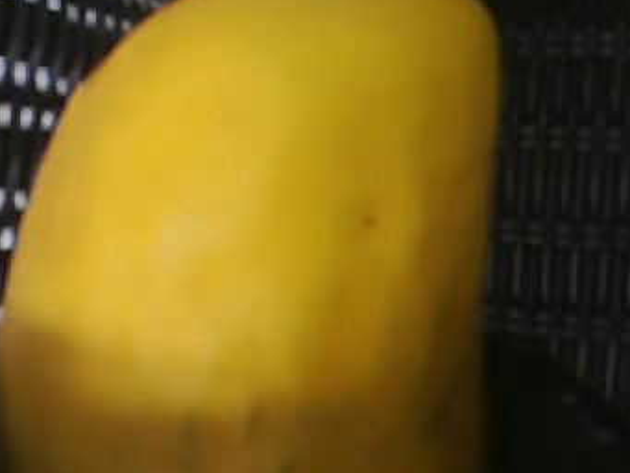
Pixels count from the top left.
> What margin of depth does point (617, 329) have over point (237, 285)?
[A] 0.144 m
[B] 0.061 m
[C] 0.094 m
A
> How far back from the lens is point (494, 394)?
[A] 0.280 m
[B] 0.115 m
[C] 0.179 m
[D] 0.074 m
B
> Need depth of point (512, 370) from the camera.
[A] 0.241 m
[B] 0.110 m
B
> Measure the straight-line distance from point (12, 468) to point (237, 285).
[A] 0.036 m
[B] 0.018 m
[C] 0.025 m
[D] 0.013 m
A
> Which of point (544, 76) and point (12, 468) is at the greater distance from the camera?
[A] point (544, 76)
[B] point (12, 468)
A
